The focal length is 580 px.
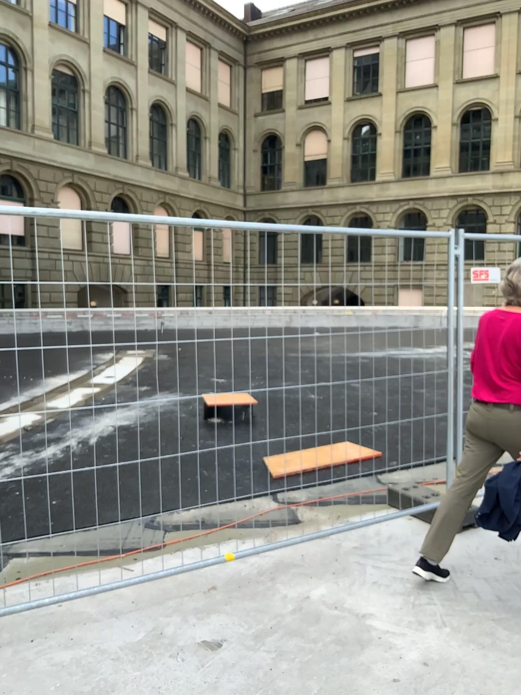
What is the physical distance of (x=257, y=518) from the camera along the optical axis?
407cm

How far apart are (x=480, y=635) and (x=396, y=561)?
2.56ft

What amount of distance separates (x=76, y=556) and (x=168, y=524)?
645 millimetres

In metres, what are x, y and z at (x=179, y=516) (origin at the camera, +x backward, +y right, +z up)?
(-4.04, -0.57, -1.18)

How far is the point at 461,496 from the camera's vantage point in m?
3.06

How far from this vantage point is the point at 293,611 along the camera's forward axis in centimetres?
289

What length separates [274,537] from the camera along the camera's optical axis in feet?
12.4

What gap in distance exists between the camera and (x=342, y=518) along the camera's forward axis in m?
4.07

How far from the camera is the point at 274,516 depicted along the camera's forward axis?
412 cm

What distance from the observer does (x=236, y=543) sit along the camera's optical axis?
3691 mm

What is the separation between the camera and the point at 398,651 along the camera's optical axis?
2.55m

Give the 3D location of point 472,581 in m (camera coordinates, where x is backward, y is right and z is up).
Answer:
(-3.15, 1.14, -1.27)

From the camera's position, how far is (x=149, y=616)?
2.85m

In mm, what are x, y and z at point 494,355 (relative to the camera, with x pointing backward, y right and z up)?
(-3072, 1223, -54)

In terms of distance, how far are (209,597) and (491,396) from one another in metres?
1.81
